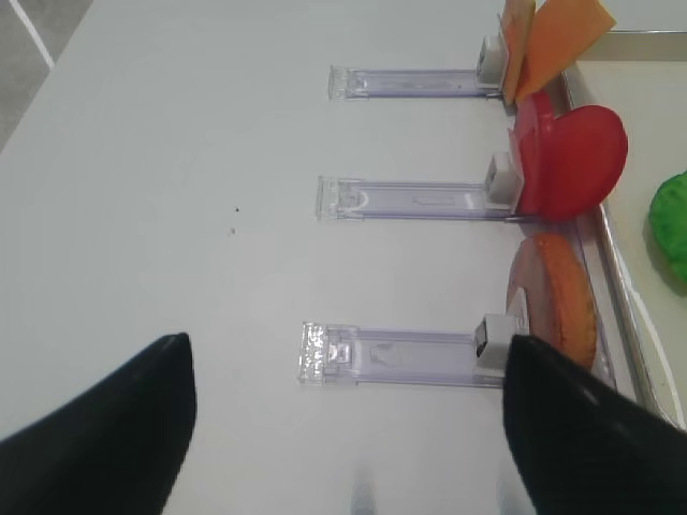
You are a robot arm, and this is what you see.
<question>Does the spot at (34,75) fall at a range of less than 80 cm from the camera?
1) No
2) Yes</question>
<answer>2)</answer>
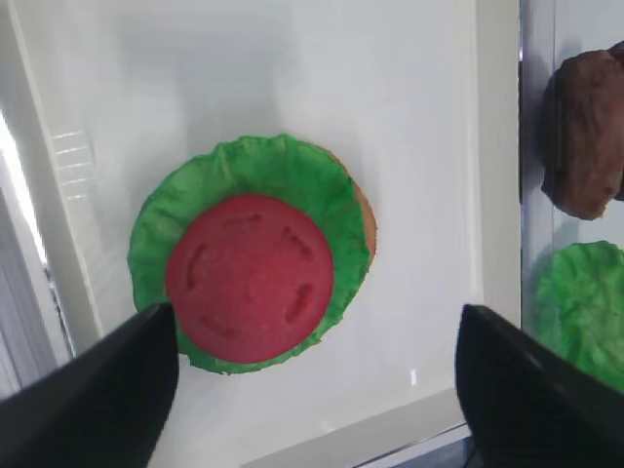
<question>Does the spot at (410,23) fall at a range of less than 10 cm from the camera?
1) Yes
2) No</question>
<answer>2)</answer>
